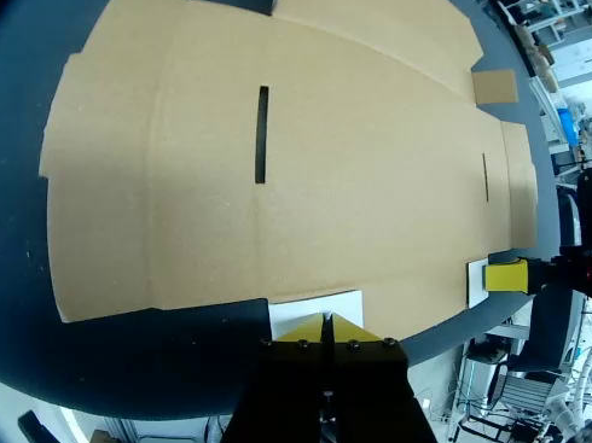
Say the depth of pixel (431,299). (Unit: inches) around 5.6 in
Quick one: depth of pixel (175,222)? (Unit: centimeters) around 9.1 cm
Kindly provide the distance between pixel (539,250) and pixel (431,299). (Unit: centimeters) around 29.9 cm
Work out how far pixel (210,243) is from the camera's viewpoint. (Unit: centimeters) around 9.6 cm
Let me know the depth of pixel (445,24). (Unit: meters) around 0.203 m
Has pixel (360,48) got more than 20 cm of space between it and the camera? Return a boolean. false
